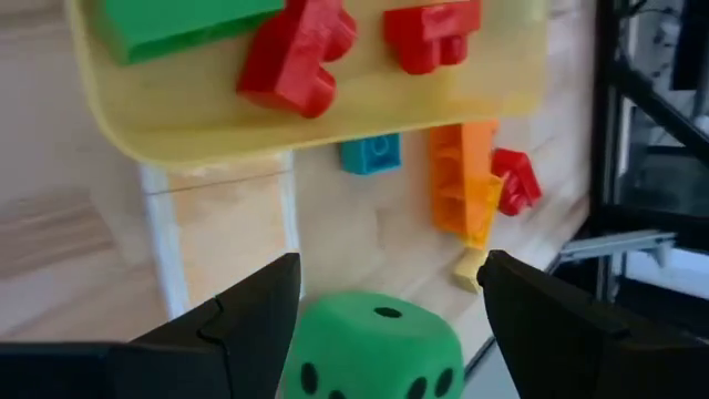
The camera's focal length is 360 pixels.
Which way do you tap the small green block @ <149, 28>, left or right in this view, to open the gap between it and the teal block @ <370, 155>?
[A] right
[B] left
-> [B] left
To tow the small green block @ <149, 28> closer to the centre of the photo, which side of it should the rope be tied to, left or right?
[A] left
[B] right
-> [B] right
Adding atmospheric haze in post, where far objects fade toward gray, which of the small green block @ <149, 28> or the teal block @ <370, 155> would keep more of its original color?
[A] the teal block
[B] the small green block
-> [B] the small green block
If y increases upward from the bottom of the image, is the y of the teal block @ <370, 155> minus the y of the red block @ <427, 31> positive or negative?
[A] positive
[B] negative
-> [B] negative
